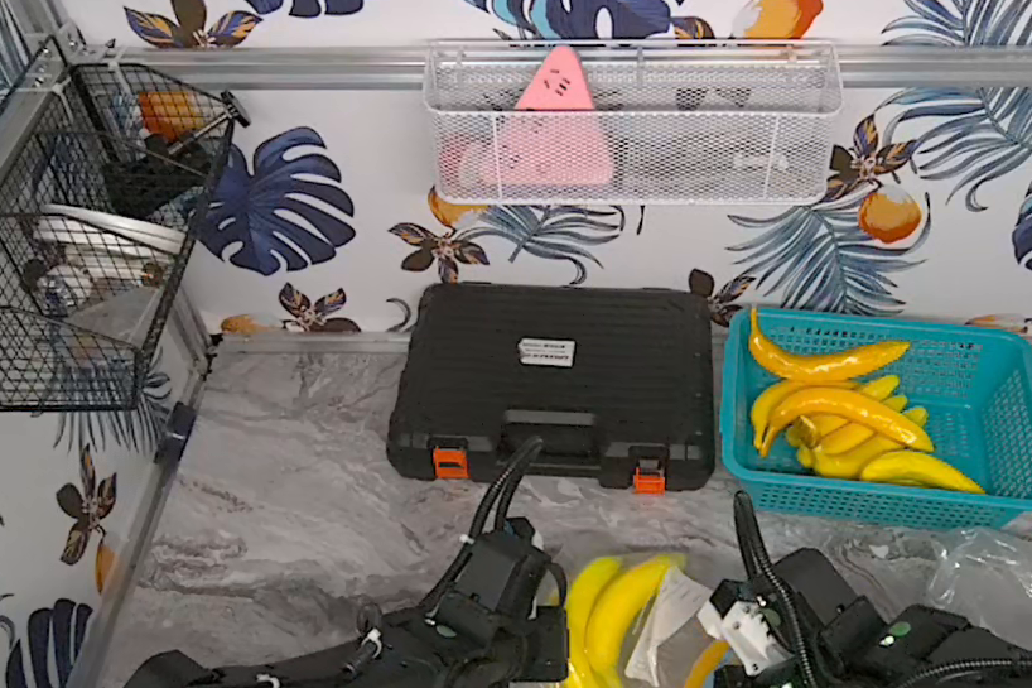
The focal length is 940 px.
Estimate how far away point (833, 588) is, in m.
0.701
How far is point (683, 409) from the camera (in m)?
1.078
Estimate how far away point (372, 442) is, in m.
1.135
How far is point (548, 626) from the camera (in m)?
0.839
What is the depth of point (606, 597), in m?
0.915
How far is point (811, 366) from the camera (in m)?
1.125
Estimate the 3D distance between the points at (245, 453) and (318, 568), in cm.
20.4
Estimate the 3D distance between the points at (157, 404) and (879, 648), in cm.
94.0
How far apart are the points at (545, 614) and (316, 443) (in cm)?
44.7
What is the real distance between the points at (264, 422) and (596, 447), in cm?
42.7
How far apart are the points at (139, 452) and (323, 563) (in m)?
0.302
